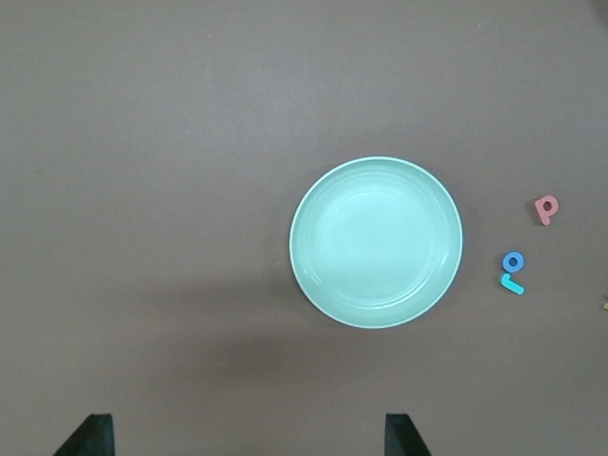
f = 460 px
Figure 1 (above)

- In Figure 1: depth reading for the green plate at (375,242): 55 centimeters
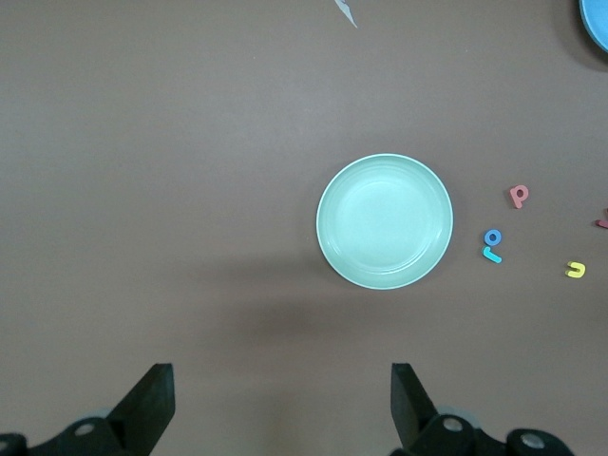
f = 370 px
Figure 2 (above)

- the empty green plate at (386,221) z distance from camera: 55 centimeters
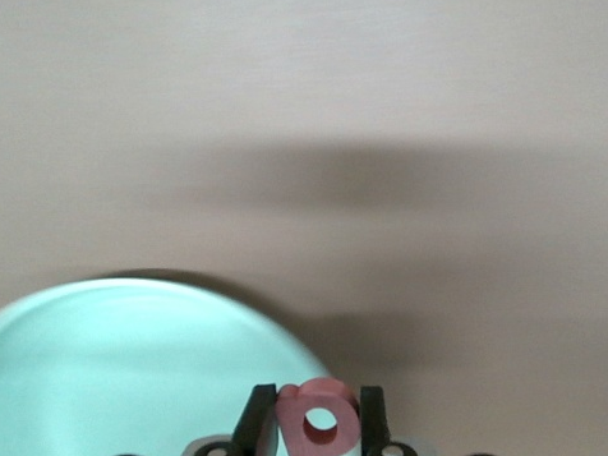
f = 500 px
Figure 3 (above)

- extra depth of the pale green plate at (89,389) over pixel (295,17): 5 centimeters
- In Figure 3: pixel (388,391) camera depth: 26 centimeters
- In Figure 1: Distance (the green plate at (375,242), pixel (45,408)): 46 centimeters
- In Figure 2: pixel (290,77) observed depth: 52 centimeters
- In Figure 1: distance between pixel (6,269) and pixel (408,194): 48 centimeters
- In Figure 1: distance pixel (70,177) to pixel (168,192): 12 centimeters
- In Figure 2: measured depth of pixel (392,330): 58 centimeters
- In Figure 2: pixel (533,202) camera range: 55 centimeters
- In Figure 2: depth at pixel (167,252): 56 centimeters
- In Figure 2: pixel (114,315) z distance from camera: 57 centimeters
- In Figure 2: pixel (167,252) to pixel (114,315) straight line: 14 centimeters
